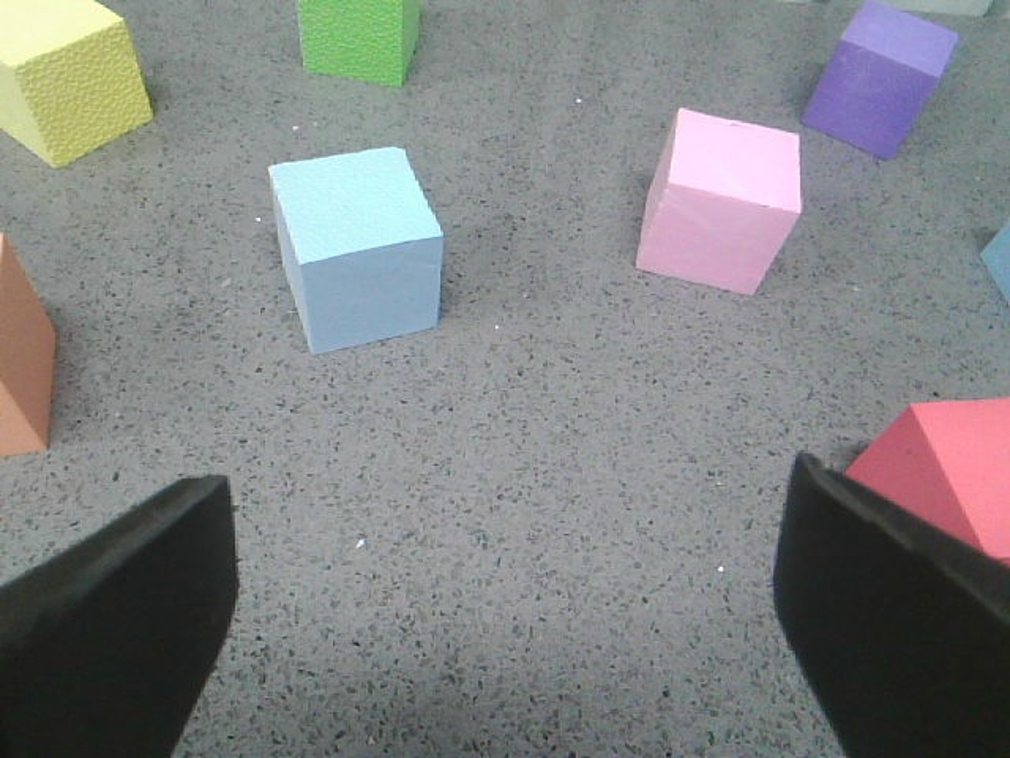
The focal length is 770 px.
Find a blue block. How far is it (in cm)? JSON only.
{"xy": [359, 232], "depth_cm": 31.2}
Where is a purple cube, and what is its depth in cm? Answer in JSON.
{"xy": [892, 56], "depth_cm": 44.6}
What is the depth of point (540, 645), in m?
0.28
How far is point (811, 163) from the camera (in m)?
0.47
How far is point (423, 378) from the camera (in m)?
0.35
